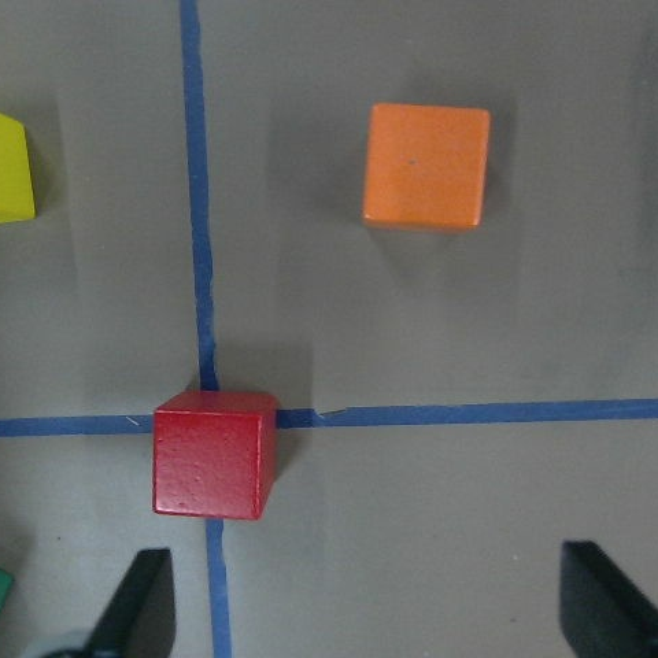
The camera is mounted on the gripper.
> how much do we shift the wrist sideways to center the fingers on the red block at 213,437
About 2.3 in to the left, I think.
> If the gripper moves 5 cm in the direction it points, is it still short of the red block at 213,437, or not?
Yes
